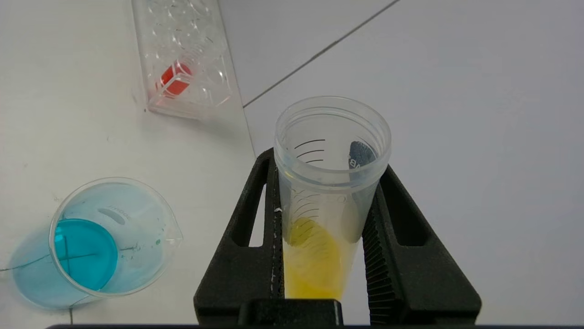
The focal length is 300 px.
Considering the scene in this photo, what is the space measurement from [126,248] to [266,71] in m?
0.339

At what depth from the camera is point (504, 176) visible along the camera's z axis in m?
0.291

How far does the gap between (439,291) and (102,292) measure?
0.270m

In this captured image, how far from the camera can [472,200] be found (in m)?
0.306

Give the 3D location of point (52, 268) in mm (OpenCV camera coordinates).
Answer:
(-180, 74, 219)

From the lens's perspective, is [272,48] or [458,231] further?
[272,48]

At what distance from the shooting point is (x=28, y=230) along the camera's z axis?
23.8 centimetres

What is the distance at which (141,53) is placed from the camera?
1.281 ft

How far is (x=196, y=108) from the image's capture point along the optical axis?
0.408 metres

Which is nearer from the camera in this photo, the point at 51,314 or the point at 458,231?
the point at 51,314

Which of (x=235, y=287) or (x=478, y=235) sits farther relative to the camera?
(x=478, y=235)

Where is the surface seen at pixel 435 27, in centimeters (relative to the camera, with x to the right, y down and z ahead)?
(16.2, -16.2, 34.0)

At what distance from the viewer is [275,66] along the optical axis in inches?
19.03

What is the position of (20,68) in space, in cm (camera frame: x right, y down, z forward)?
(-25.8, -9.4, 27.8)

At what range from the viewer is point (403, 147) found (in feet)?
1.156

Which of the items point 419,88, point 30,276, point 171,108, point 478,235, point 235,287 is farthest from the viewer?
point 171,108

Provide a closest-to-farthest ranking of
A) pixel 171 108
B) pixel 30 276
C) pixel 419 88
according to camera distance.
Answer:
pixel 30 276 < pixel 419 88 < pixel 171 108

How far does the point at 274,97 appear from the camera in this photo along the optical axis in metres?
0.480

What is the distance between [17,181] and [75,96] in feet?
0.346

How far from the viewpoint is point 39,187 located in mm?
254

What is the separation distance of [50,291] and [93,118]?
0.173 metres

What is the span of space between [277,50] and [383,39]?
0.181 metres

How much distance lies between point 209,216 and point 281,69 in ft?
0.839
